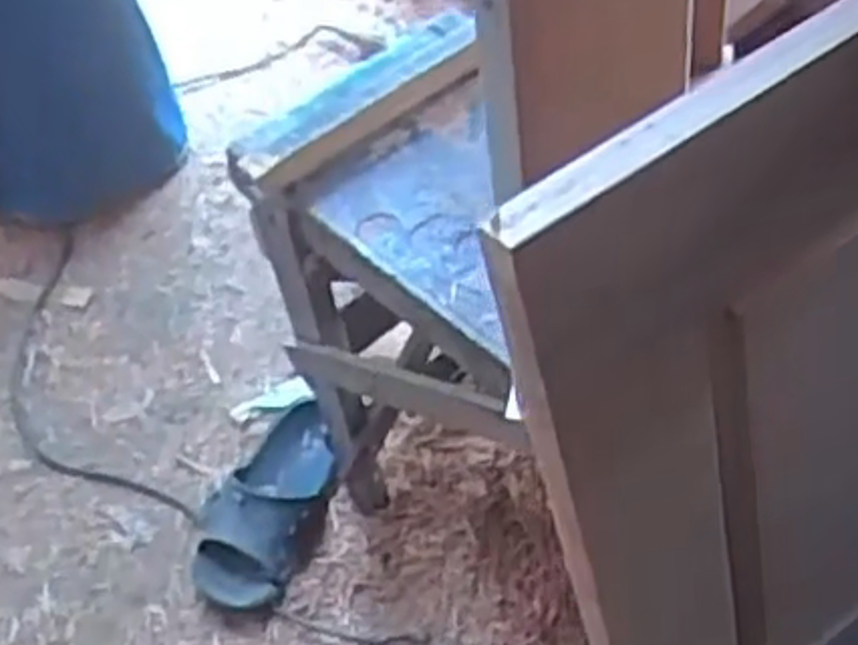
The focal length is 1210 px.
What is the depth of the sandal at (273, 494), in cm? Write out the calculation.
Endpoints: (328, 426), (205, 602)
Real size ≈ 23.5 cm
Size in the image = sqrt((328 - 205)^2 + (602 - 426)^2) = 215 px
Distance = focal length * real size / size in the image = 1210 * 23.5 / 215 = 132.3 cm
